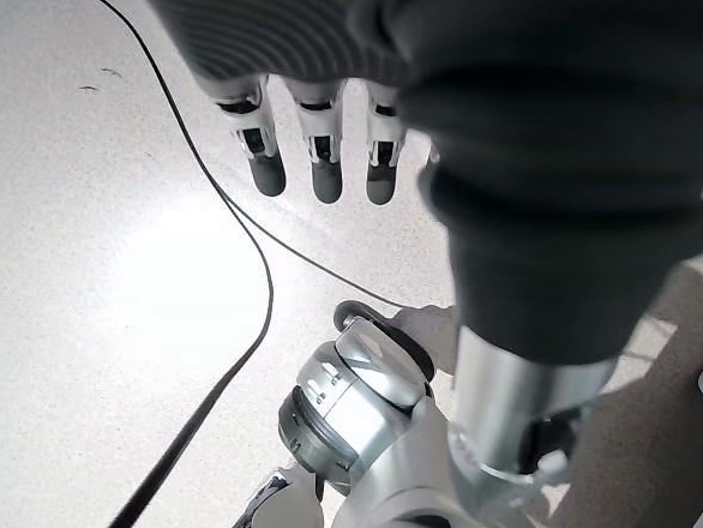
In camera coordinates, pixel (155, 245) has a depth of 64.0 centimeters.
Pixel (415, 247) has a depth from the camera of 62.1 centimeters.
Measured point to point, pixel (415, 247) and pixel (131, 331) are 51.3 centimeters apart.
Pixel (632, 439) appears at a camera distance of 58.3 centimeters.
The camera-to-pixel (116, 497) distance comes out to 60.0 centimeters.
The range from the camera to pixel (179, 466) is 59.6 centimeters.
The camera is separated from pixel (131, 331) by 62.9 centimeters.
